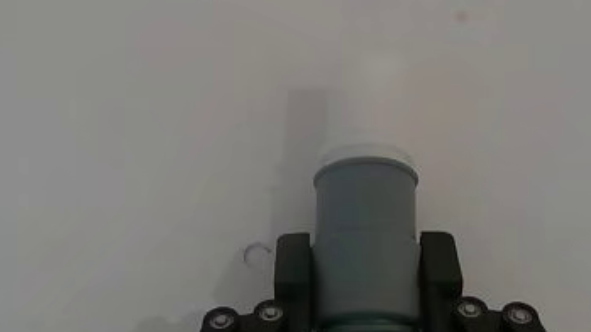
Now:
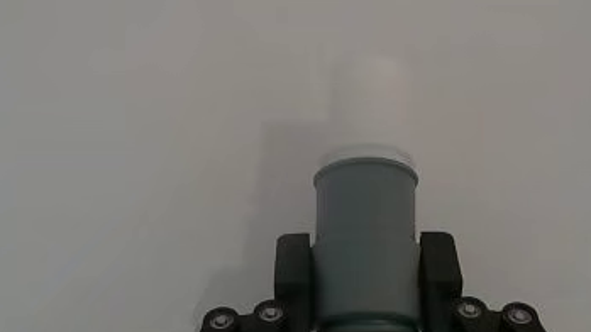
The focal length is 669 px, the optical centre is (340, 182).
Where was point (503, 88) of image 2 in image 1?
out of view
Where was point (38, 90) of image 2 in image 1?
out of view
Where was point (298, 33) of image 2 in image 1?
out of view
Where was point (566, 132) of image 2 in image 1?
out of view
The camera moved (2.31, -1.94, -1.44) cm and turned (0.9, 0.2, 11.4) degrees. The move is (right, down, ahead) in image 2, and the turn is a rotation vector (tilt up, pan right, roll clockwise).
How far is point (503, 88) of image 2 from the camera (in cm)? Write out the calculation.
Same point in image 1: out of view, so can't triangulate
Estimated depth ≈ 21.9 cm
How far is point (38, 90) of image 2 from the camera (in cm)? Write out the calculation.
Same point in image 1: out of view, so can't triangulate
Estimated depth ≈ 24.5 cm
